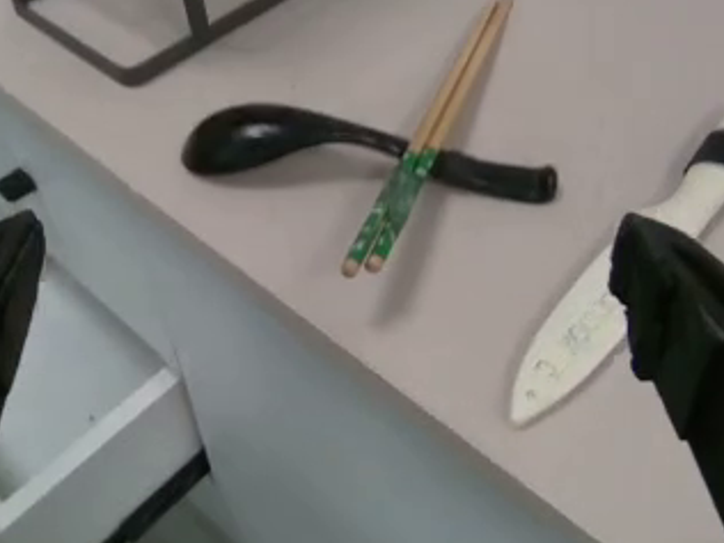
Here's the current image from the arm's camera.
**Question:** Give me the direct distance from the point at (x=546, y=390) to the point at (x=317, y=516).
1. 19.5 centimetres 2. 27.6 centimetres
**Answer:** 2

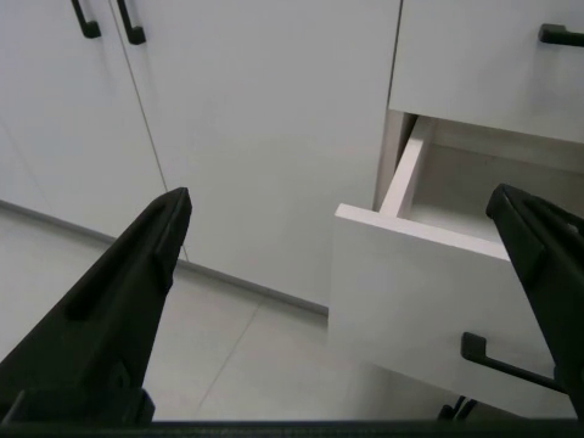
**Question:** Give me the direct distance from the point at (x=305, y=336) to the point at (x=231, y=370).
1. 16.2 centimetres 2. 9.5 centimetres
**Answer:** 1

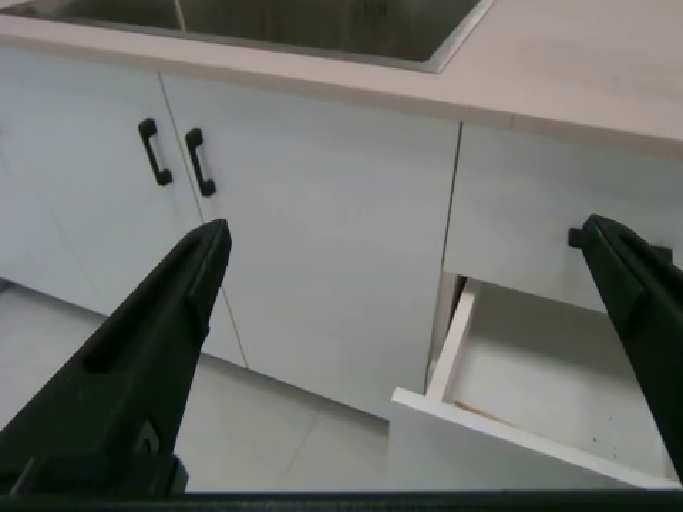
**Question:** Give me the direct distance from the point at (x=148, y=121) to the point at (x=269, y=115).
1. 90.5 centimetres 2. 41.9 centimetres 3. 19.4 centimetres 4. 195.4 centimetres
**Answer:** 3

